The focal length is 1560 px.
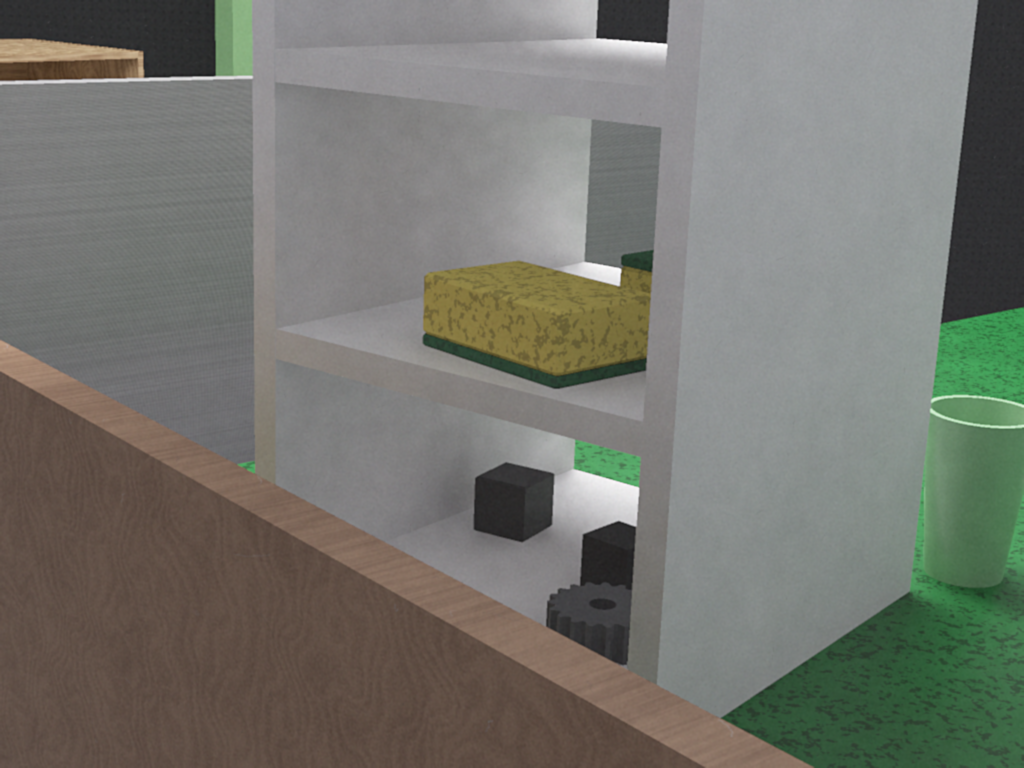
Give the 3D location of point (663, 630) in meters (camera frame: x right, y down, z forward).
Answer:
(0.066, 0.107, 0.678)

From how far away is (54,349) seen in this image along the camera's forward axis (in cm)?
118.1

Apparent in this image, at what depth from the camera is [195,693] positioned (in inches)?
21.39

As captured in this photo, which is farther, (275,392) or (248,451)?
(248,451)

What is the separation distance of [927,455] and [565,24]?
0.333m

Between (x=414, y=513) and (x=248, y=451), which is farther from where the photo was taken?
(x=248, y=451)

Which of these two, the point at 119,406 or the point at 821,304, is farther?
the point at 821,304

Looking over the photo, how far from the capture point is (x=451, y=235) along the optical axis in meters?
0.890

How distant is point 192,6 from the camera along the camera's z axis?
14.350 feet

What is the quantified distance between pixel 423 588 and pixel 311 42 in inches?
16.23

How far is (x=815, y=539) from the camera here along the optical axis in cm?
78.3

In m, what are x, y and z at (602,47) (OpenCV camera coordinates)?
(0.051, -0.189, 0.875)

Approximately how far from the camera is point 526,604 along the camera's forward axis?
0.819 metres

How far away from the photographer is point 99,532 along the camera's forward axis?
0.587 m

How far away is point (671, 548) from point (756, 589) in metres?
0.091

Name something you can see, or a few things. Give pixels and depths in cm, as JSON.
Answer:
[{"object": "gear", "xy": [593, 618], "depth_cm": 75.5}, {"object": "cup", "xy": [972, 488], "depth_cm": 88.5}]

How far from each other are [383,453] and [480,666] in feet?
1.563

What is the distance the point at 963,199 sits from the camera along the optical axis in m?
4.738
